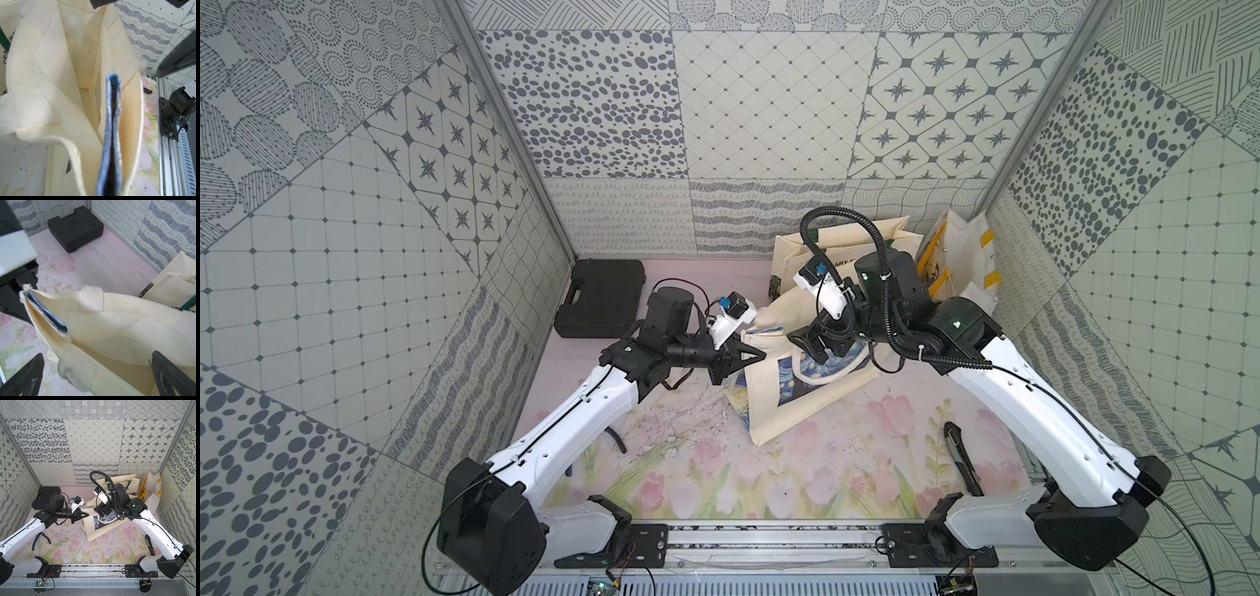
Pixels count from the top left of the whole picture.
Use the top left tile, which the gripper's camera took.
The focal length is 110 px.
Of the ribbed white fastener strip located at (30, 112) and pixel (177, 49), nearest the camera position is pixel (177, 49).
From where the picture was taken, pixel (50, 27) is about 195 millimeters away.
With pixel (54, 65) set to zero depth, pixel (168, 23) sits at 286 millimeters.
The ribbed white fastener strip located at (30, 112) and pixel (178, 112) sit about 485 millimeters from each other.
The distance from the camera to pixel (29, 138) is 81 millimeters.
In this image, the depth of pixel (47, 59) is roughly 186 millimeters.
